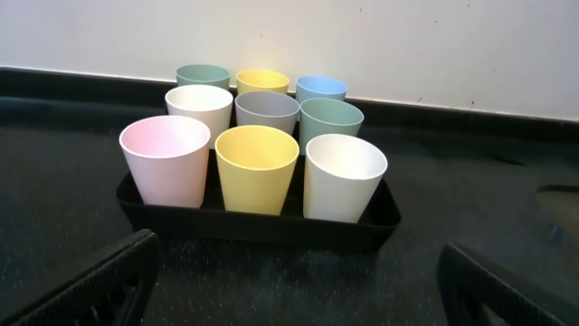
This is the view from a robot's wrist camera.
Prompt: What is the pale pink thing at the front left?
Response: It is a pink cup.

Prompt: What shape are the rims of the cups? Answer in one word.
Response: Round

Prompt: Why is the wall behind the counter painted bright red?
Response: It isn't red; it's whitish.

Prompt: is the black tray @ [258, 229] more distant from the lens than the spot at pixel [82, 131]
Answer in JSON.
Response: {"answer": false}

